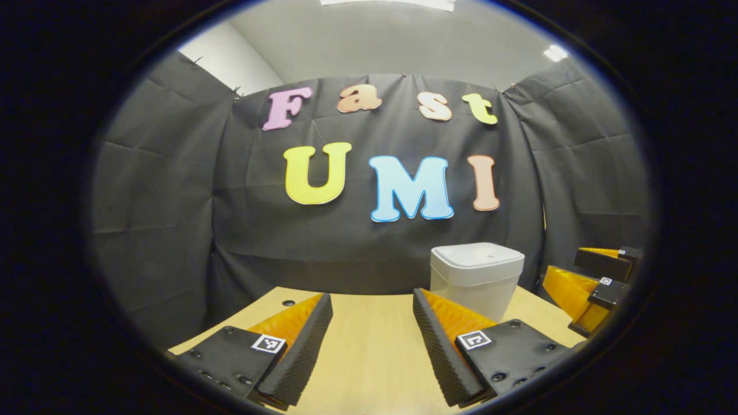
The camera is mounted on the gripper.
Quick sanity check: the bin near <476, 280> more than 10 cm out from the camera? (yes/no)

Yes

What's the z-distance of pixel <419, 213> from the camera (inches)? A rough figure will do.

30

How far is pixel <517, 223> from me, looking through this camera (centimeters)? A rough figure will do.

77

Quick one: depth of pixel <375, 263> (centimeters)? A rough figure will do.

77

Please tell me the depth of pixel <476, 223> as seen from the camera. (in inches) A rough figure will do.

30

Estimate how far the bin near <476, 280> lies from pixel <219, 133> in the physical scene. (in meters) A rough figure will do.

1.42

